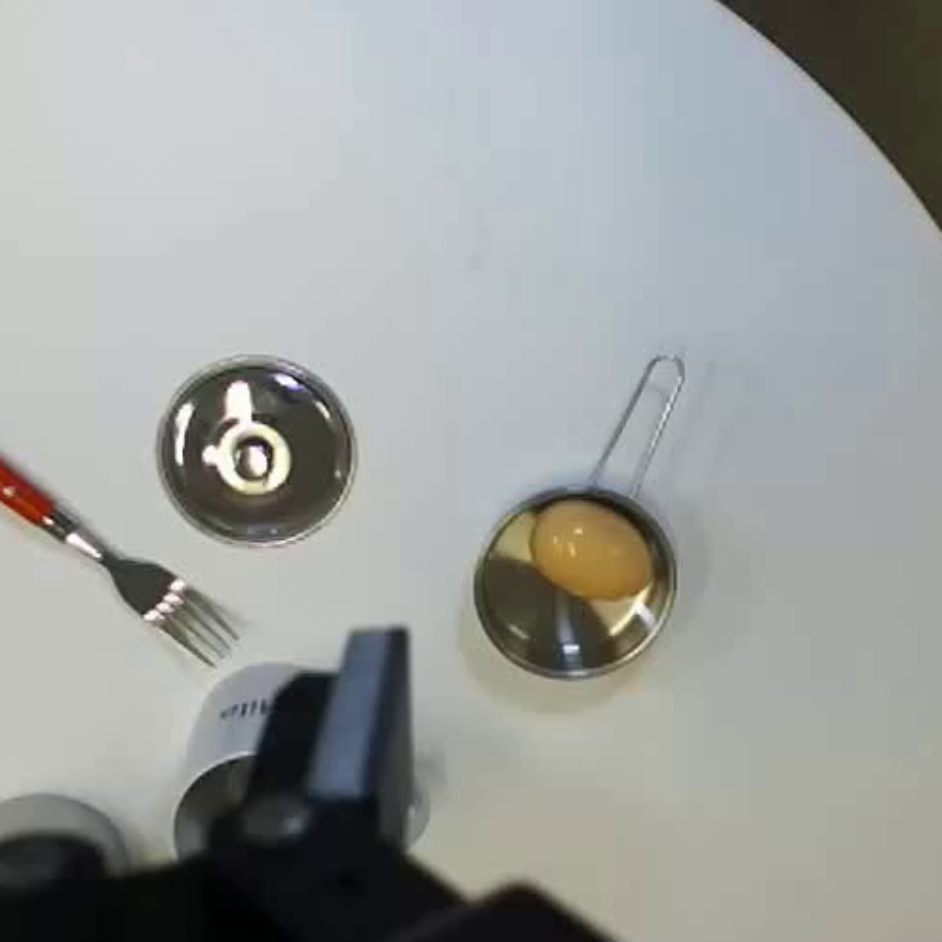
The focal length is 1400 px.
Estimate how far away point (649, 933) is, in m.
0.764
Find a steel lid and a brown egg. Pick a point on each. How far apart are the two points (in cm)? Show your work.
Steel lid: pixel (255, 431), depth ~ 65.6 cm
Brown egg: pixel (592, 554), depth ~ 65.6 cm
Gap in the image plane ~ 16.9 cm
Depth gap = 65.6 - 65.6 = 0.0 cm
Distance = sqrt(gap in the image plane**2 + depth gap**2) = sqrt(16.9**2 + 0.0**2) = 16.9 cm
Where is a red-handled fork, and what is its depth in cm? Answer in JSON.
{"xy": [179, 611], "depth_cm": 68.1}
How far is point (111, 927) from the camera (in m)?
0.103
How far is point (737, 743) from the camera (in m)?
0.732
